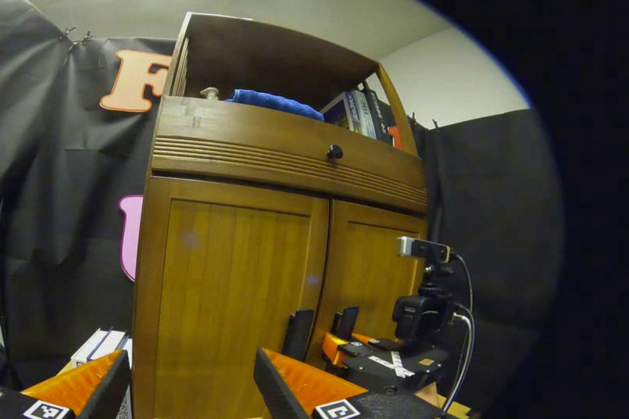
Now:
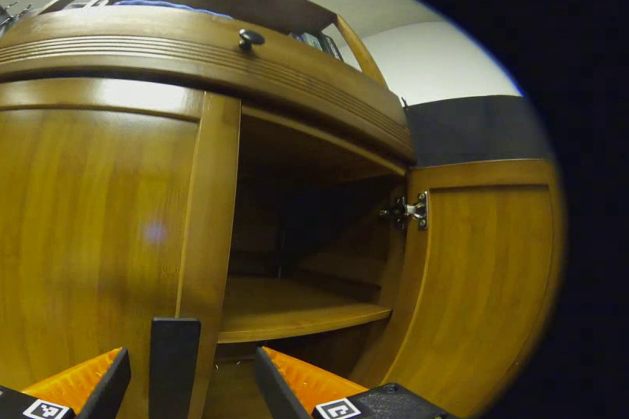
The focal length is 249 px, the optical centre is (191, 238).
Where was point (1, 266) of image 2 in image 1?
[213, 292]
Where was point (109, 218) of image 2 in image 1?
[272, 267]
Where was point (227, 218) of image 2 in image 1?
[321, 265]
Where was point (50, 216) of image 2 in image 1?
[244, 266]
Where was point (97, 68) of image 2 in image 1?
[258, 182]
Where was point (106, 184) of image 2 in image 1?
[271, 251]
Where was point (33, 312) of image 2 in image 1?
[228, 314]
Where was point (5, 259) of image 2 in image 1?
[216, 288]
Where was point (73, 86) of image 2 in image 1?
[247, 194]
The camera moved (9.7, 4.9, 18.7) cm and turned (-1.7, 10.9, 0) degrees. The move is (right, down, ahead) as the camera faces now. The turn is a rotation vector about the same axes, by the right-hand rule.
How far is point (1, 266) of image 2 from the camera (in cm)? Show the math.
Same point in image 1: (213, 292)
Lens distortion: too large to triangulate
Depth by eye ≈ 13.3 cm
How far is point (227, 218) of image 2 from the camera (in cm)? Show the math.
Same point in image 1: (321, 265)
Lens distortion: too large to triangulate
Depth by eye ≈ 16.6 cm
